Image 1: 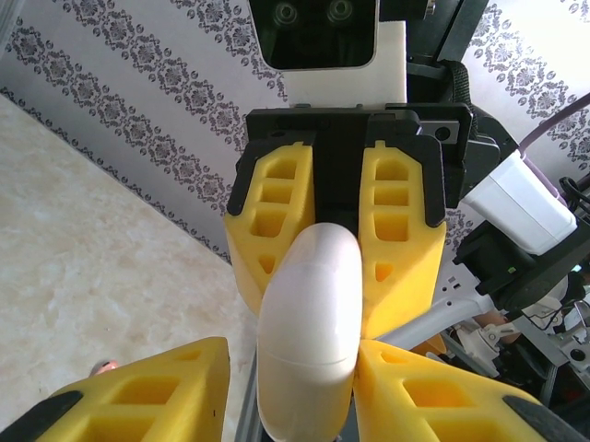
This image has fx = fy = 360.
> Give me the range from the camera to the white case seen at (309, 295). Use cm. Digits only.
7.1
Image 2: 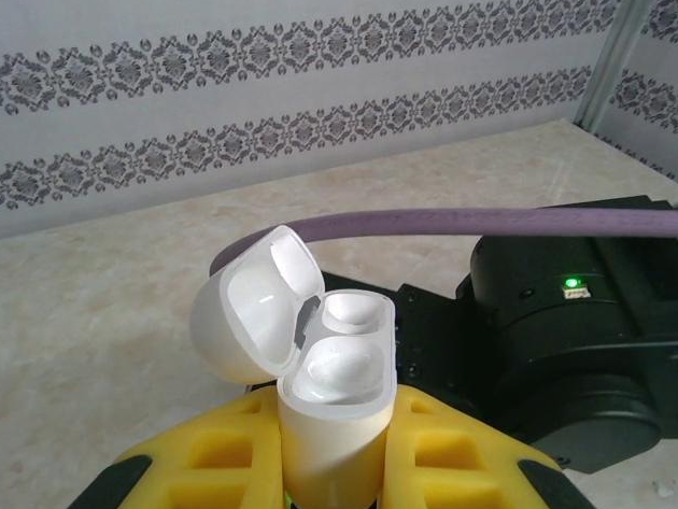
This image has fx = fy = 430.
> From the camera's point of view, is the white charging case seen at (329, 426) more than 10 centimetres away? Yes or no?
no
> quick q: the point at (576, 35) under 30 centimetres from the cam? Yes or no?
no
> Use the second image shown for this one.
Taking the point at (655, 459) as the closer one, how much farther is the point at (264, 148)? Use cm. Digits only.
30.6
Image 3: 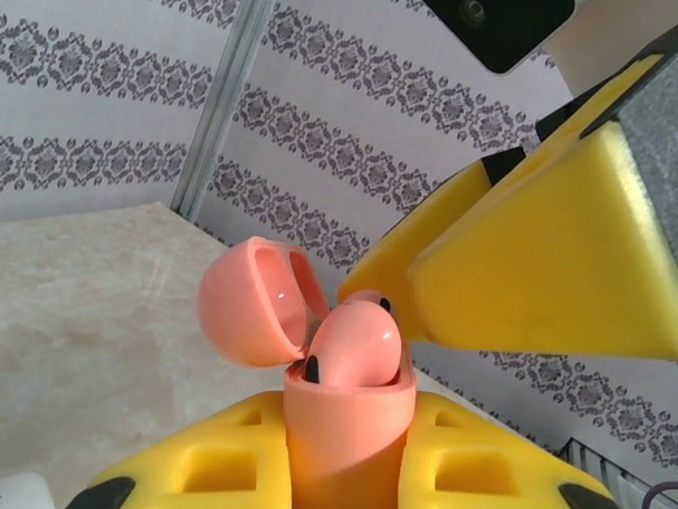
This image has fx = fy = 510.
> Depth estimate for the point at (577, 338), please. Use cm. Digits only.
7.4
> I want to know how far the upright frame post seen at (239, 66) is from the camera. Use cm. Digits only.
82.8
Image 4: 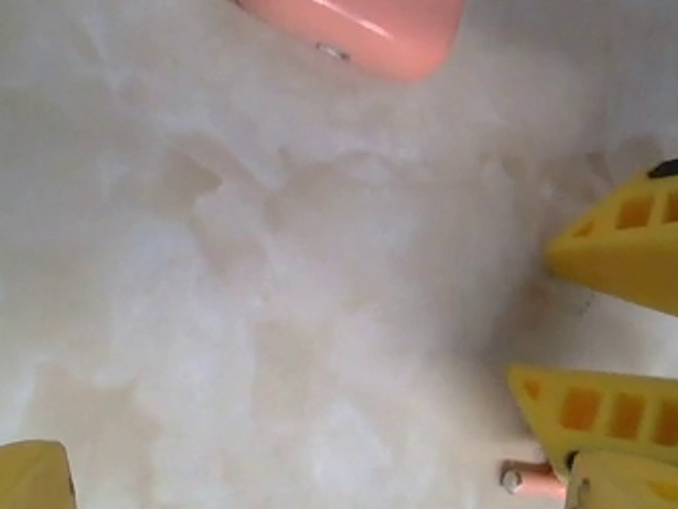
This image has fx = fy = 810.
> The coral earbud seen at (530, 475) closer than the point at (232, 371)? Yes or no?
no
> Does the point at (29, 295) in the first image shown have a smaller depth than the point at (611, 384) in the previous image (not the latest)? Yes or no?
yes
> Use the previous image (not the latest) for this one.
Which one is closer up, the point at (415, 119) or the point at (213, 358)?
point at (213, 358)
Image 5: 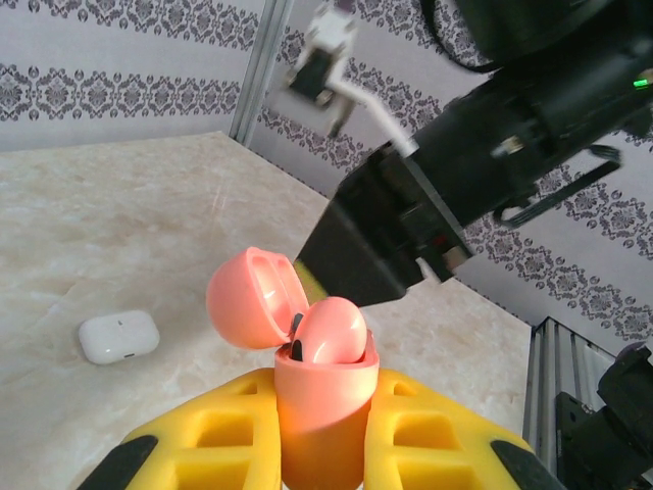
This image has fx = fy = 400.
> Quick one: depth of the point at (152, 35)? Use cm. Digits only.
61.4
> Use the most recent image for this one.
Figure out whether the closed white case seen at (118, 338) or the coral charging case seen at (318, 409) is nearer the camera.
coral charging case
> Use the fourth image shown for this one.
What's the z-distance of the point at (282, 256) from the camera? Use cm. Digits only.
18.3
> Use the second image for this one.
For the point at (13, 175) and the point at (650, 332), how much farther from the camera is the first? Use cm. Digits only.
45.6
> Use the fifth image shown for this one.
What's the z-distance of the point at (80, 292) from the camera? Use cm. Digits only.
37.7
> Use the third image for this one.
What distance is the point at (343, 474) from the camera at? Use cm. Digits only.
7.5
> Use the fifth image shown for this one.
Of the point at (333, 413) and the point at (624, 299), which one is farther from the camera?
point at (624, 299)
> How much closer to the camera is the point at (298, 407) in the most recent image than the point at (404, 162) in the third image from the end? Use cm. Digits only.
68.9
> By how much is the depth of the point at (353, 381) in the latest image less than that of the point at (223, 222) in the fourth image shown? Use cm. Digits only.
10.1
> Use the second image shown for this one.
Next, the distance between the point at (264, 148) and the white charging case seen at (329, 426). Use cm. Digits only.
67.4
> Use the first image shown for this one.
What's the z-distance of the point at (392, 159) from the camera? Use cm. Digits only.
12.3
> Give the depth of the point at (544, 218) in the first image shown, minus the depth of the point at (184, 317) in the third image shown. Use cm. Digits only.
-25.7
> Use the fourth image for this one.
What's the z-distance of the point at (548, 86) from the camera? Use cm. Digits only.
23.3
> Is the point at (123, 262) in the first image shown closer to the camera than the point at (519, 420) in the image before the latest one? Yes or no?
no
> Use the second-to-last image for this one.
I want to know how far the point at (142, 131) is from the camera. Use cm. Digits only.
16.4
